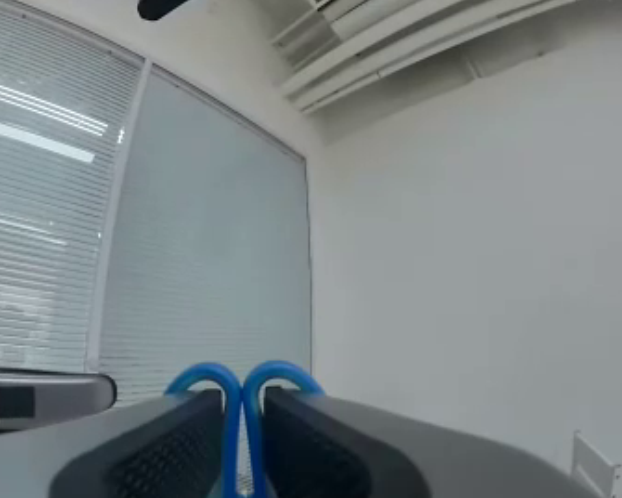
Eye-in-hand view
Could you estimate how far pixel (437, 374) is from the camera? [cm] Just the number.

130.0

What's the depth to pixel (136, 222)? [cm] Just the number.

80.9

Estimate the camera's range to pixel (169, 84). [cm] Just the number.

101.1

